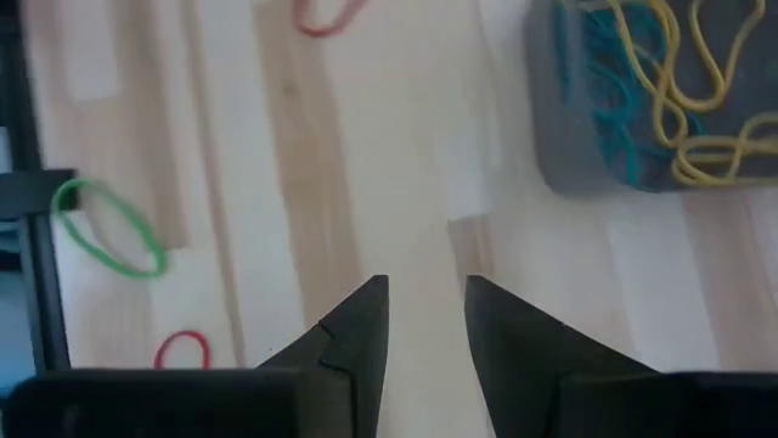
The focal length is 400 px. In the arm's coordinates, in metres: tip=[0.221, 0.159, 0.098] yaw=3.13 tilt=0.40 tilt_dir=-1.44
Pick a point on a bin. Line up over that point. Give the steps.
Bin: at (658, 99)
Spot straight below the gripper: (421, 262)
Offset right in the image ≈ 0.133 m
Offset up in the image ≈ 0.093 m
Image right, in the arm's axes = (cos(yaw), sin(yaw)) = (cos(3.13), sin(3.13)) = (-1.000, 0.012)
Image up, in the arm's axes = (-sin(yaw), cos(yaw)) = (-0.012, -1.000)
Move = offset right × image right + offset up × image up = 0.133 × (-1.000, 0.012) + 0.093 × (-0.012, -1.000) = (-0.134, -0.091) m
Target = tip + move = (0.221, 0.159) + (-0.134, -0.091) = (0.087, 0.068) m
Distance to move = √((-0.134)² + (-0.091)²) = 0.162 m
Lined up before moving (within 0.02 m)? 0.162 ≥ 0.02, so no
